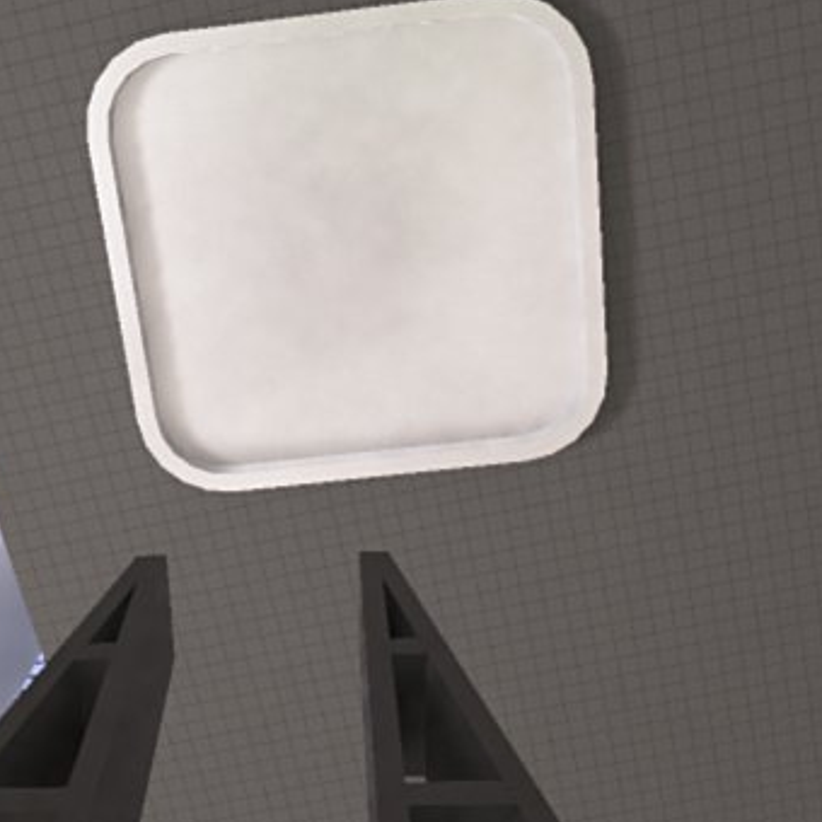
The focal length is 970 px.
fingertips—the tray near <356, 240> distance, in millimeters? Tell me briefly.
My estimate: 264 millimetres.
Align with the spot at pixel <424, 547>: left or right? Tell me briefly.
Going by the photo, right.
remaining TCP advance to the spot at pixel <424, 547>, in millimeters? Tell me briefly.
Still 255 millimetres.
